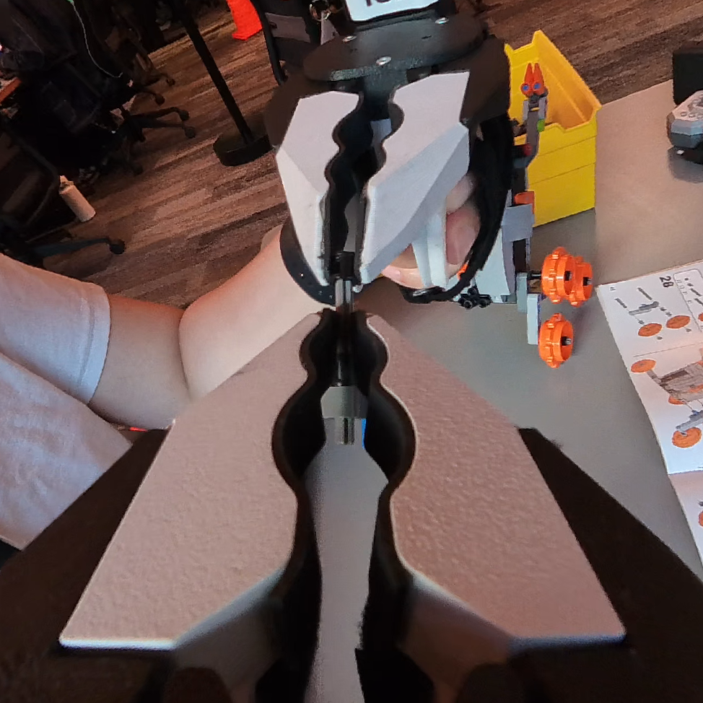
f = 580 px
Input: Distance from camera: which is greater, the point at column 332, row 634 or the point at column 613, row 47? Return JSON.
Output: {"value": "point at column 613, row 47"}
Input: What's farther from the viewpoint: the point at column 26, row 103 or the point at column 382, row 0? Return JSON.
Output: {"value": "point at column 26, row 103"}
Input: Depth of the point at column 669, row 3 from the viewer? Use feet. A rough figure will do. Return JSON.
Output: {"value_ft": 8}
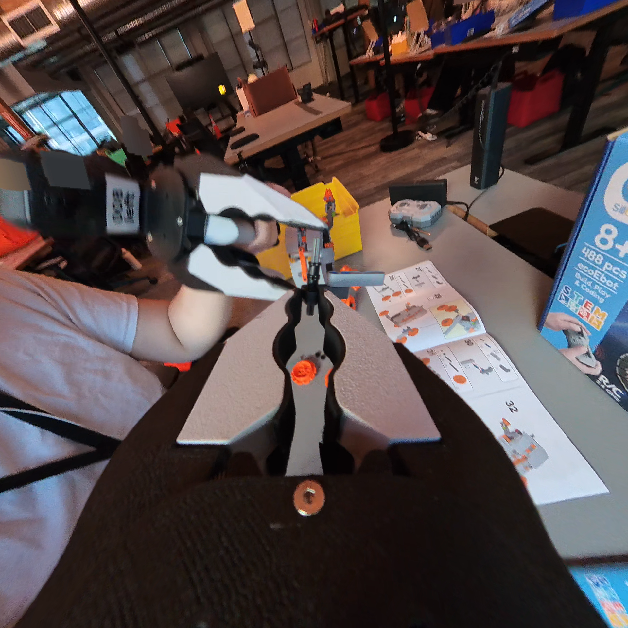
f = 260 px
Input: Distance from camera: which is greater, the point at column 567, row 115 or the point at column 449, row 133? Return JSON.
Output: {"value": "point at column 449, row 133"}
Input: What's farther from the viewpoint: the point at column 29, row 212 or the point at column 496, row 397? Return JSON.
Output: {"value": "point at column 496, row 397"}
Input: Depth of the point at column 72, row 414 from the viewer? Use feet. A rough figure will do. Return JSON.
Output: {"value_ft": 1}
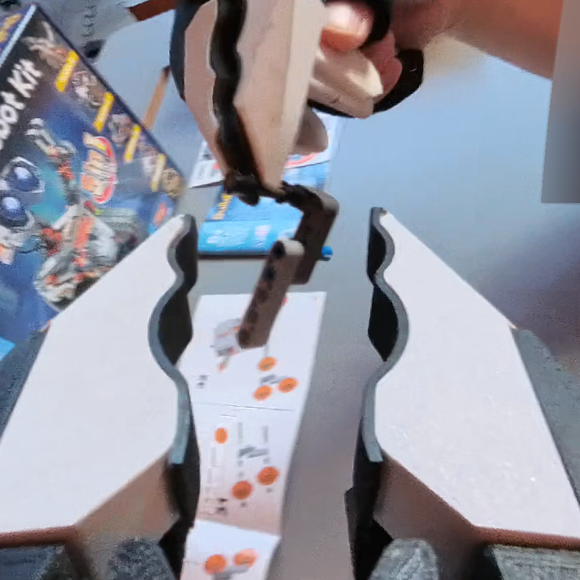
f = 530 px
Input: What's farther from the viewpoint: the point at column 212, row 106 or the point at column 39, row 267? Return JSON.
Output: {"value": "point at column 39, row 267"}
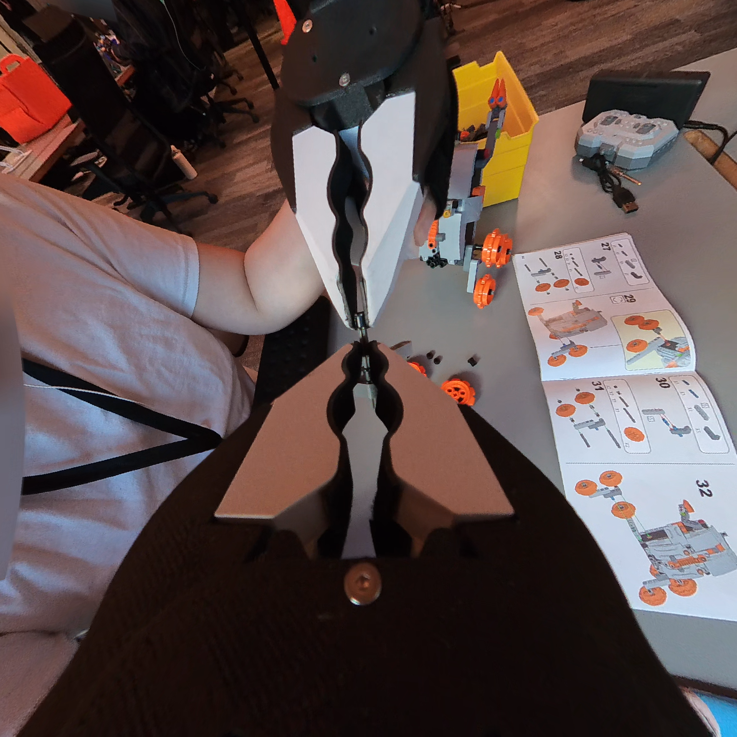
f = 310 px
Input: What's farther from the viewpoint: the point at column 588, row 498 or the point at column 254, row 298? Return JSON.
Output: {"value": "point at column 254, row 298"}
